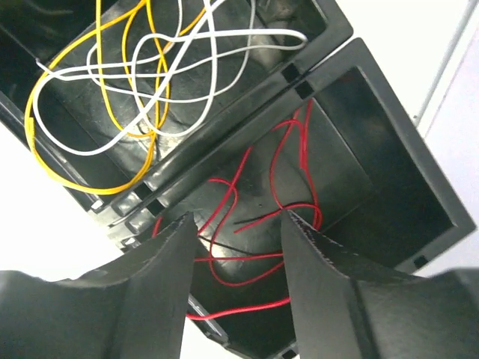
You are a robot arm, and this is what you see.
Would the gripper still be short of the black tray at (391, 207) after advancing 0.5 inches in the direction it points? Yes or no?
Answer:
Yes.
The black tray at (391, 207) left of the gripper? Yes or no?
Answer:
No.
